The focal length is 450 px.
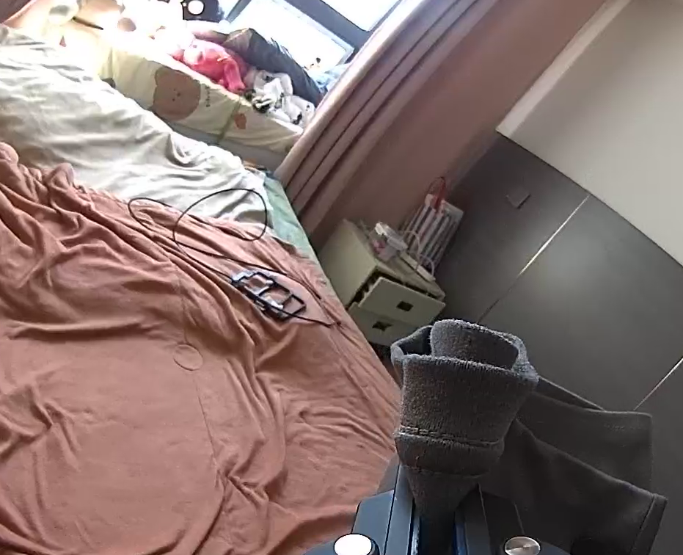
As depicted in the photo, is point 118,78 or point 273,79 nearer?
point 118,78

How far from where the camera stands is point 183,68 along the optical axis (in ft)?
4.871

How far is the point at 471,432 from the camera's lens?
0.090 m

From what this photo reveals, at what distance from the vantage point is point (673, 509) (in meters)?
1.009

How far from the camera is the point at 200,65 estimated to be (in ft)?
5.095

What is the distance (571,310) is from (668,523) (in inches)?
33.32

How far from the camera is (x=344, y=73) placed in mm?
1625

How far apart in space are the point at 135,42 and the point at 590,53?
1.972 metres

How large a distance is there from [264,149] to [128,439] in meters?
1.425

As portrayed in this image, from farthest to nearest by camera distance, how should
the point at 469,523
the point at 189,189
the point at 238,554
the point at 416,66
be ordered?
1. the point at 416,66
2. the point at 189,189
3. the point at 238,554
4. the point at 469,523

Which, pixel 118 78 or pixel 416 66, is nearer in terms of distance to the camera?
pixel 118 78

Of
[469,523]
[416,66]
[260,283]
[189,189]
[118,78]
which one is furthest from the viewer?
[416,66]

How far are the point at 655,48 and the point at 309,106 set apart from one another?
1.594 meters

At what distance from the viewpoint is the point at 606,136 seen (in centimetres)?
161.3

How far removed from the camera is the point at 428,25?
1.524 metres

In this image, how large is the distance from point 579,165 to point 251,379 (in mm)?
1590

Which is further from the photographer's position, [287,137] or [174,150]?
[287,137]

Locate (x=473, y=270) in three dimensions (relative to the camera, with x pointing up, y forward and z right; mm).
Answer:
(35, 1886, 558)

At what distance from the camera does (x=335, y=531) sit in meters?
0.545

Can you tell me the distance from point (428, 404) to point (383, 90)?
68.30 inches

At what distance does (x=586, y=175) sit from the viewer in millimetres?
1629

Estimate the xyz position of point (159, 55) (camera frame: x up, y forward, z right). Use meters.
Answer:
(0.818, 1.441, -0.697)

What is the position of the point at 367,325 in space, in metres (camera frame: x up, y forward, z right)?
(-0.191, 1.806, 0.102)
